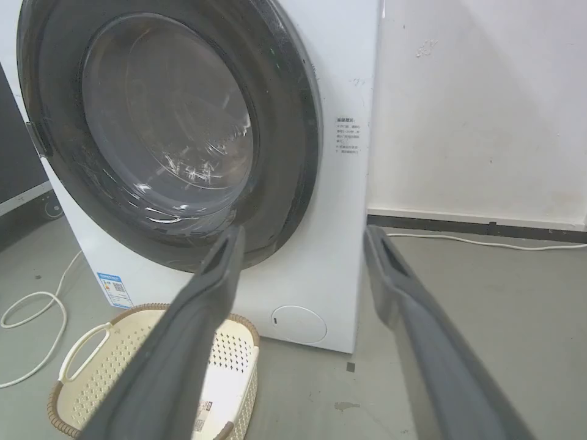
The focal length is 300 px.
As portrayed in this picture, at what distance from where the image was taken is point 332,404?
1.835ft

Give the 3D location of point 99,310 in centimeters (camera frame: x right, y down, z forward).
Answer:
(-52.0, 24.3, 79.3)

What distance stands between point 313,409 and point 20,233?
135.0 centimetres

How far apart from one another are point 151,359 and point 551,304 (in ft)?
3.130

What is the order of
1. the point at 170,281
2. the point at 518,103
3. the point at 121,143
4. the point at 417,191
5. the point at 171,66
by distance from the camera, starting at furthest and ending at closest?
1. the point at 417,191
2. the point at 518,103
3. the point at 170,281
4. the point at 121,143
5. the point at 171,66

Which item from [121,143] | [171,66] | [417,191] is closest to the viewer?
[171,66]

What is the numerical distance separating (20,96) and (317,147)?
1.707 ft

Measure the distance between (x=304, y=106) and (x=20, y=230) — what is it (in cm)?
146.4

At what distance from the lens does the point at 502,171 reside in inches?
34.07

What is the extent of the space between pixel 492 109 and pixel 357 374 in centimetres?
76.3

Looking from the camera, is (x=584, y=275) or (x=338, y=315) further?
(x=584, y=275)

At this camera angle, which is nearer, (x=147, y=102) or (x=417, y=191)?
(x=147, y=102)

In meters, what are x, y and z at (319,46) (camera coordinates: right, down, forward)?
(0.030, -0.202, 0.343)

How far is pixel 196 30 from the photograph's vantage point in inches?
14.05

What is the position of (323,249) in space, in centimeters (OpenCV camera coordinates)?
(4.9, 4.8, 49.0)

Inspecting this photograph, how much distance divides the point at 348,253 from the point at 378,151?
547 millimetres

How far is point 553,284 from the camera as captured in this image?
2.540ft

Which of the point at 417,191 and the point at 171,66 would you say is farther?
the point at 417,191

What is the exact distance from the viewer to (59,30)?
399mm

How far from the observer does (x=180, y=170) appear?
538mm

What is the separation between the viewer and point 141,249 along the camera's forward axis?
1.796ft

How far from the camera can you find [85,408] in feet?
1.598

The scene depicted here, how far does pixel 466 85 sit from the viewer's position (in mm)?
784
